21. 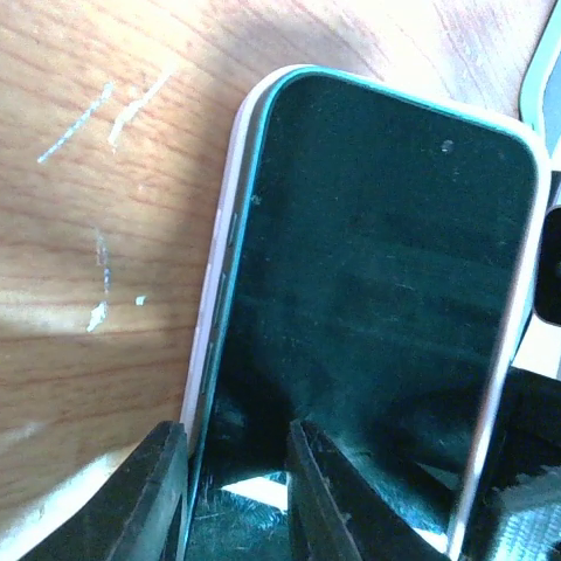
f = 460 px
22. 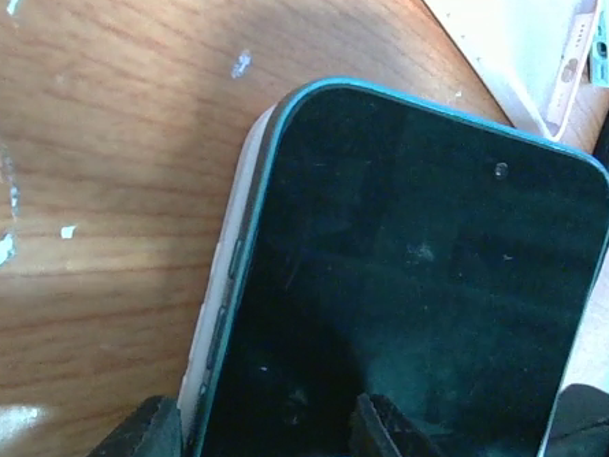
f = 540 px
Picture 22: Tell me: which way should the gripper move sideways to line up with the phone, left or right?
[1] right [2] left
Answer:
[1]
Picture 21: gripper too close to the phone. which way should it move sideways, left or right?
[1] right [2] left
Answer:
[2]
